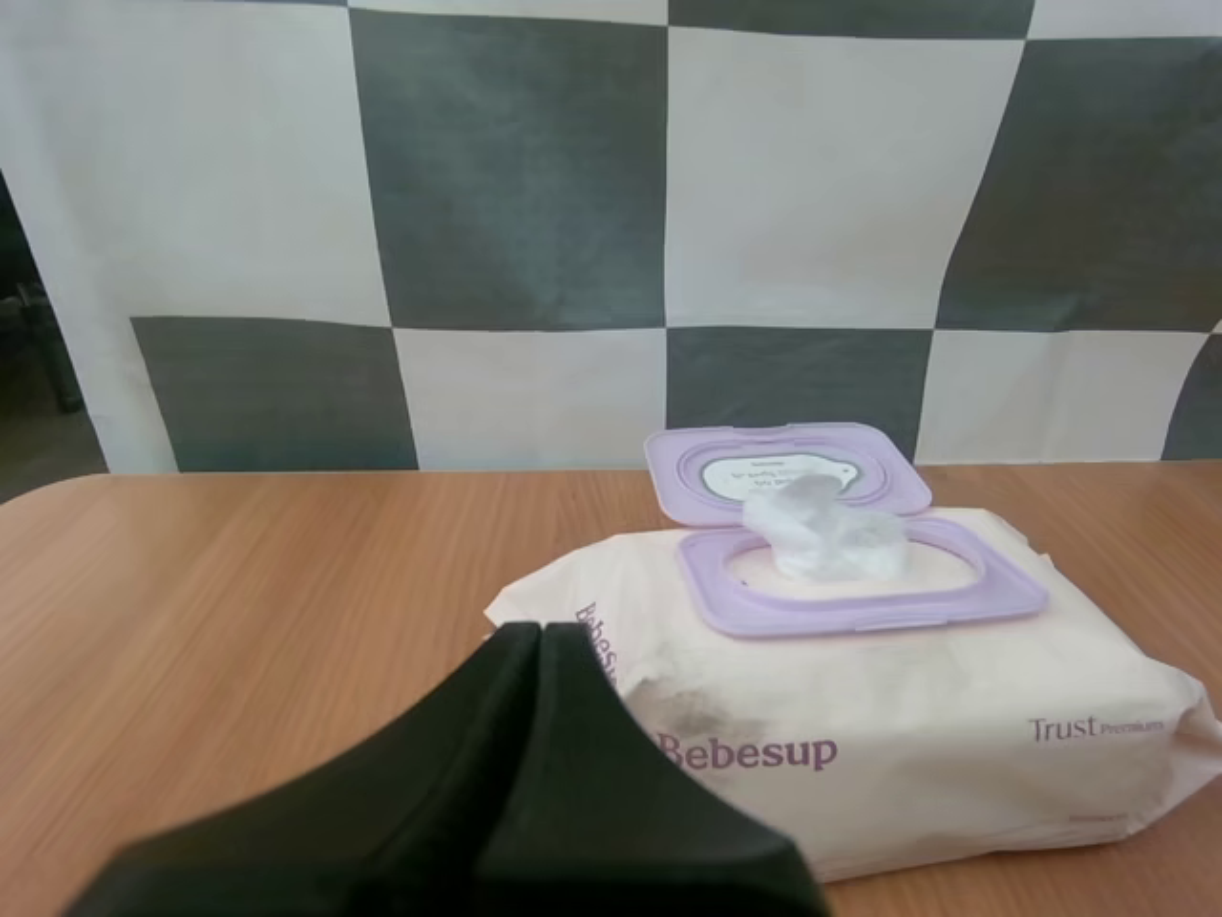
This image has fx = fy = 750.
[request] The white wipe at 823,535 less wide than 10cm?
[reply] yes
